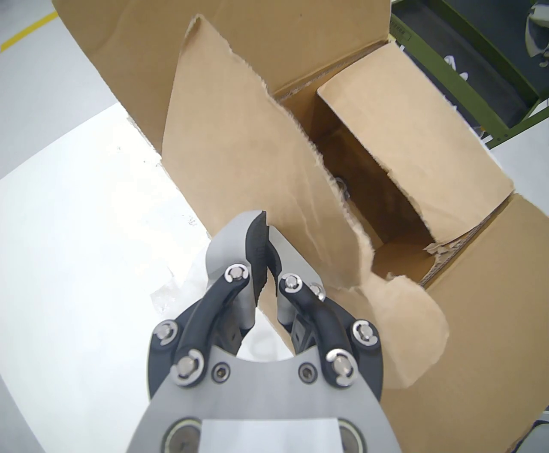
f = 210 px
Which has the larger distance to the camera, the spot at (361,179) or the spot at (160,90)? spot at (361,179)
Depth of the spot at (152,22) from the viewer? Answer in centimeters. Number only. 12.3
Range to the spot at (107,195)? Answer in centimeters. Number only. 33.7
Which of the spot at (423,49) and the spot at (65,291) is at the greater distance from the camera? spot at (423,49)
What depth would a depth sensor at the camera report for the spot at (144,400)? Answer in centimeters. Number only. 28.2
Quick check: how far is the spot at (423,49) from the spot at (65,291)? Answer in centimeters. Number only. 121.7
